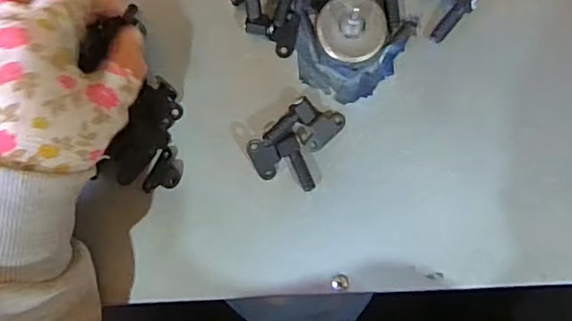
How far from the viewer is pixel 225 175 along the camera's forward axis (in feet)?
1.114

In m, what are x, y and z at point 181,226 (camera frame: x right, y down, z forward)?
(-0.063, 0.039, 0.337)

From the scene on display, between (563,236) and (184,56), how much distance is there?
252 millimetres

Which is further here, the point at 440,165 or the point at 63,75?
the point at 440,165

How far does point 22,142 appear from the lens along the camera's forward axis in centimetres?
26.0

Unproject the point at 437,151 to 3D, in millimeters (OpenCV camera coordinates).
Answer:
(91, -6, 338)

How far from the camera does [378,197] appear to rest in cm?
33.9

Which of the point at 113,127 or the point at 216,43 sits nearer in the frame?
the point at 113,127

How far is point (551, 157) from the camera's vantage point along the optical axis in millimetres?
337

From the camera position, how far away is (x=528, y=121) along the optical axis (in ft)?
1.108

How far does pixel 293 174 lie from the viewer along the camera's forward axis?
0.335 m

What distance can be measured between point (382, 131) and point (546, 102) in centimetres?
10.0

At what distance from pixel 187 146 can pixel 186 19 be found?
0.256ft

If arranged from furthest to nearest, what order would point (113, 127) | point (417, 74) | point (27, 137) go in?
1. point (417, 74)
2. point (113, 127)
3. point (27, 137)

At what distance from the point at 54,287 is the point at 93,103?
0.309 ft

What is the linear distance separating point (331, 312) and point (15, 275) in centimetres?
46.9

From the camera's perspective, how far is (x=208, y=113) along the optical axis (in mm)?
343

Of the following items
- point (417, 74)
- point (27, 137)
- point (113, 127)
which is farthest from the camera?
point (417, 74)

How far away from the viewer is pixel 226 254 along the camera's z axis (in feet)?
1.108

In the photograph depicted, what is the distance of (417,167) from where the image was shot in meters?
0.339

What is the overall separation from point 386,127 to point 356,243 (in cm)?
7.2

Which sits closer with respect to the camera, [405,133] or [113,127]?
[113,127]

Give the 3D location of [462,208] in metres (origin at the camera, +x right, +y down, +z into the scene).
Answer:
(0.105, 0.029, 0.337)
